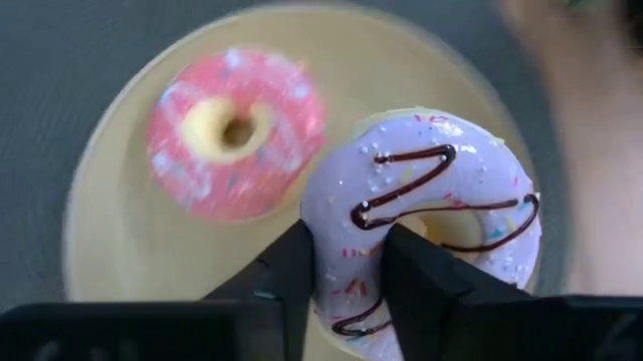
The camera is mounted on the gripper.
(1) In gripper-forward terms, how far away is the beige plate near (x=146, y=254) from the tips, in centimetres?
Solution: 3.3cm
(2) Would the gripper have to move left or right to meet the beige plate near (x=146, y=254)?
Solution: left
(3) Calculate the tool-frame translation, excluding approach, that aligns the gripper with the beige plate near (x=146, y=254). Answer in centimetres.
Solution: left by 9.1cm, down by 3.0cm
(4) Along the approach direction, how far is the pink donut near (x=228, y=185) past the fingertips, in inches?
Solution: 1.0in
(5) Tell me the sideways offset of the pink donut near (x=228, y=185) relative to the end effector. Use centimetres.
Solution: left by 4.7cm
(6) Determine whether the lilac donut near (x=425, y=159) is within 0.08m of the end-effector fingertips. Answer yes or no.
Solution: yes
